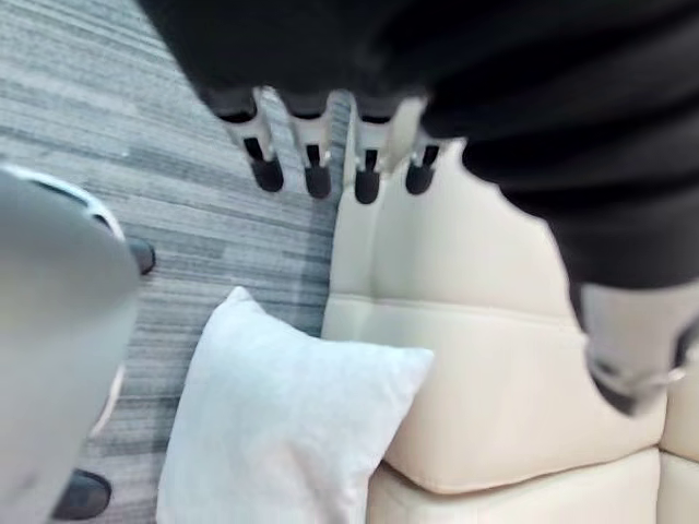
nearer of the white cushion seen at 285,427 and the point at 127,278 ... the point at 127,278
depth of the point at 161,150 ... 52.7 cm
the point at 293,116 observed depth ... 10.0 cm
